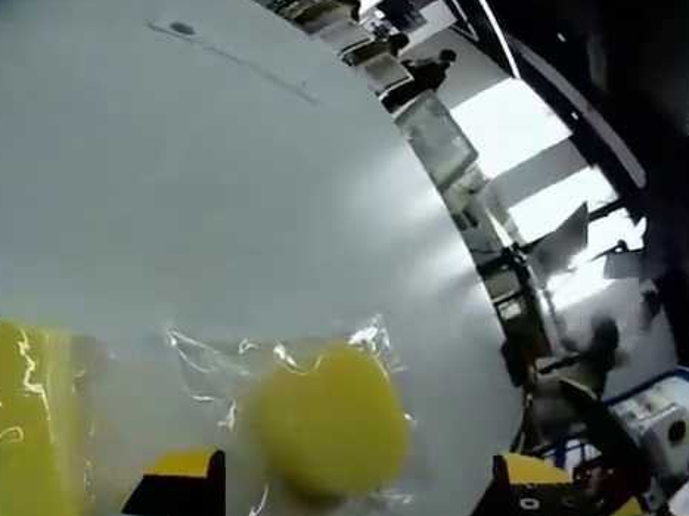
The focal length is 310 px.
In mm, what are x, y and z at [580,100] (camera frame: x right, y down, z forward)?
(2738, -2047, 2591)

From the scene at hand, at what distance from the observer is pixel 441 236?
0.564 metres

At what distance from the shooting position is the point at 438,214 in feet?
2.121

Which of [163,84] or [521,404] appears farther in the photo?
[521,404]

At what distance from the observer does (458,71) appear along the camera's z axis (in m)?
4.298

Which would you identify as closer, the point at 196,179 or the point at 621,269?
the point at 196,179

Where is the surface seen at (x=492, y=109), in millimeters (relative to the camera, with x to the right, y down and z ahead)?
(2179, -2358, 4014)

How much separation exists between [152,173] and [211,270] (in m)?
0.074

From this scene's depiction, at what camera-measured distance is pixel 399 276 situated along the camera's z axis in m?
0.337

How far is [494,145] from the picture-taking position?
3.998 m

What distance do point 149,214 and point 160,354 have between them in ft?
0.255

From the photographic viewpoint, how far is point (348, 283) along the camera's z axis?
25.8 centimetres

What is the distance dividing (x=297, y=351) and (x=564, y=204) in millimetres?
4406

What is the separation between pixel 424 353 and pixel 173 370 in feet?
0.796

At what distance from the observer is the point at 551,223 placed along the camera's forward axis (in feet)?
11.366

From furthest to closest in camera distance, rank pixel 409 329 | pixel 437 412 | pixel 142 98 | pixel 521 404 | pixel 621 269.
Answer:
pixel 621 269 → pixel 521 404 → pixel 409 329 → pixel 437 412 → pixel 142 98

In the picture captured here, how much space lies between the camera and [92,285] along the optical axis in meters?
0.106

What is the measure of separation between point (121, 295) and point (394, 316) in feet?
0.758

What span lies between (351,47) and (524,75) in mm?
3319

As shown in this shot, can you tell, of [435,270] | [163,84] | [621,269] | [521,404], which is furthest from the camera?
[621,269]

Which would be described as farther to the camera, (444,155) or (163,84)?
(444,155)

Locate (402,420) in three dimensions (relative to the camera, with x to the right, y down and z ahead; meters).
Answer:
(0.031, 0.089, 0.153)

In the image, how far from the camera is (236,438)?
0.122 meters
